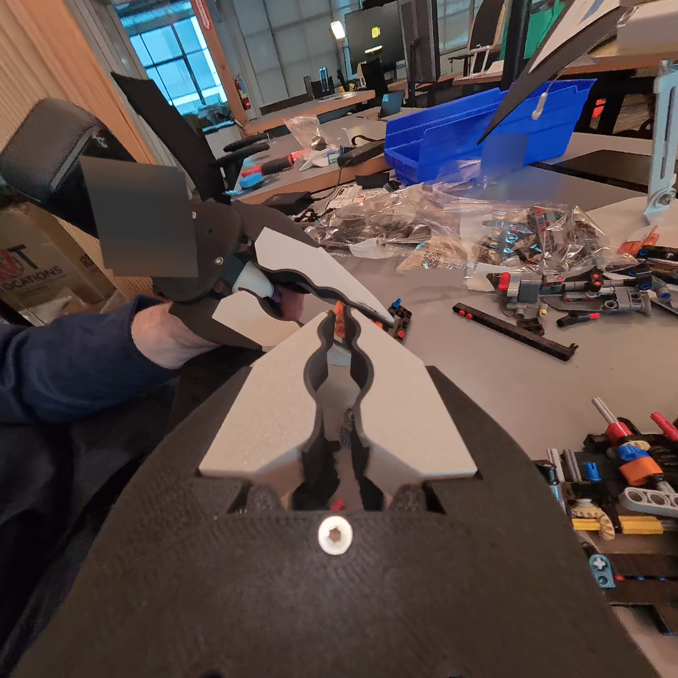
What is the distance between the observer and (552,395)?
20.2cm

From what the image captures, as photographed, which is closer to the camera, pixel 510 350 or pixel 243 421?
pixel 243 421

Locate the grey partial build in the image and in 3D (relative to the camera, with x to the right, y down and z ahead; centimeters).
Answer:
(568, 290), at (20.7, -4.4, 25.7)

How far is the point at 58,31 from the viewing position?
0.449 meters

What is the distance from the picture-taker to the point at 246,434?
0.072m

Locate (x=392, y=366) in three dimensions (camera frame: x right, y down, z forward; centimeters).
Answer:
(1.8, 0.9, 9.5)

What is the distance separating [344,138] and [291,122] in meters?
0.217

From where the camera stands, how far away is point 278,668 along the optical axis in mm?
37

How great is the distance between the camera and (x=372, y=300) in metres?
0.169

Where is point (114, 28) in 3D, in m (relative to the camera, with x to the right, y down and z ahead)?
(-3.164, -4.367, 4.004)

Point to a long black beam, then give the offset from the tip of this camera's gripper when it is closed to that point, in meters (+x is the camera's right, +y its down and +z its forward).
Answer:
(513, 330), offset (0.149, 0.007, 0.090)

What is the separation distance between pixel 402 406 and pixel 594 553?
0.111m

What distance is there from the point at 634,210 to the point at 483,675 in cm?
48.5

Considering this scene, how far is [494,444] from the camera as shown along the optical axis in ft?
0.229

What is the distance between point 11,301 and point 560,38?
3.277 m

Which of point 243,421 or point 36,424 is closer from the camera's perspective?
point 243,421

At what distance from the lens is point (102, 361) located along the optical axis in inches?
10.61

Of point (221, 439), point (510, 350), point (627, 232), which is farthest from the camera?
point (627, 232)

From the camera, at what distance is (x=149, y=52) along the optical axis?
186.48 inches

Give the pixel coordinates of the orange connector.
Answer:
[339, 315]
